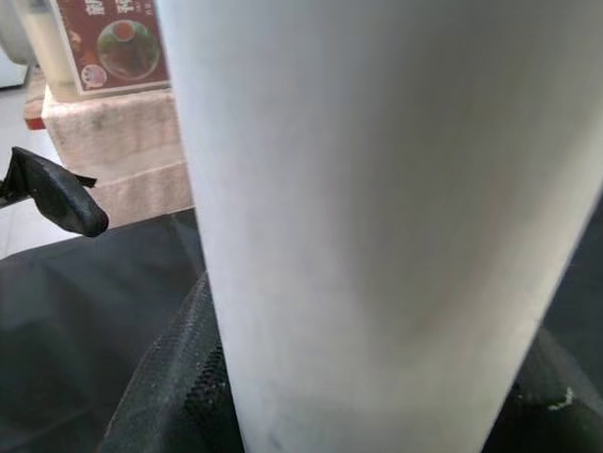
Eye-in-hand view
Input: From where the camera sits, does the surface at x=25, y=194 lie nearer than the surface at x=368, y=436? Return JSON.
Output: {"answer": false}
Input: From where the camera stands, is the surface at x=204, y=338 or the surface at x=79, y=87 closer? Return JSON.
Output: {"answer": "surface at x=204, y=338"}
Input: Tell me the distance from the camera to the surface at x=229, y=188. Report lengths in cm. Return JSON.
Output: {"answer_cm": 5.1}
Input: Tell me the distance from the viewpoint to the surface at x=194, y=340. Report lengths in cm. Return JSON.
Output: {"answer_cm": 6.5}
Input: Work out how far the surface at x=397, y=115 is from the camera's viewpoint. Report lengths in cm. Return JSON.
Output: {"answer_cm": 4.2}
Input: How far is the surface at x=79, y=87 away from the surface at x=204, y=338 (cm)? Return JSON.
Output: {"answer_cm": 80.8}
